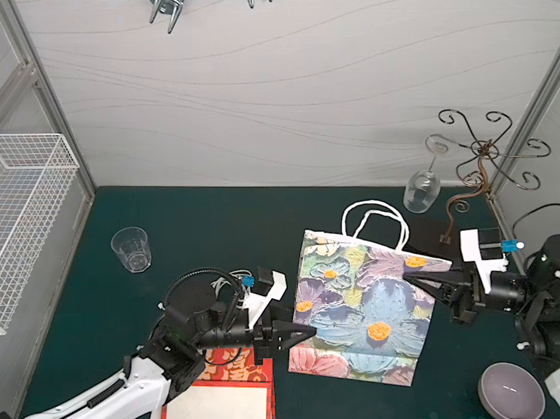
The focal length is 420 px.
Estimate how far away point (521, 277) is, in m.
0.582
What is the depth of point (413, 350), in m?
0.681
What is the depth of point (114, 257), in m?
1.022
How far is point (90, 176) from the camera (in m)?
1.217
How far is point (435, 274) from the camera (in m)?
0.592
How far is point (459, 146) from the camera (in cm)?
86.4
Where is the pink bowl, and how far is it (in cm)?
(509, 393), 84.6 cm
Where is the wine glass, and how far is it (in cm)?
(422, 188), 95.4 cm
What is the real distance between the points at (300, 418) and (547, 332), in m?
0.491
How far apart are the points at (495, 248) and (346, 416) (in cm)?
48.8
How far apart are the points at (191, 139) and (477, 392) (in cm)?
89.7
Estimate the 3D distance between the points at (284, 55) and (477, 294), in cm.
67.0
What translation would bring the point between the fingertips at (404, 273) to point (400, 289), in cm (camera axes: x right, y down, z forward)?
-0.1, 2.5, 1.6
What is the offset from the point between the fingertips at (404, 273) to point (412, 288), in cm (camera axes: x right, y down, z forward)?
1.6, 2.3, 1.3
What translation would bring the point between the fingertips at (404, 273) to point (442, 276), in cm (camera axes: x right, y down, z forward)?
4.2, 0.0, -3.5
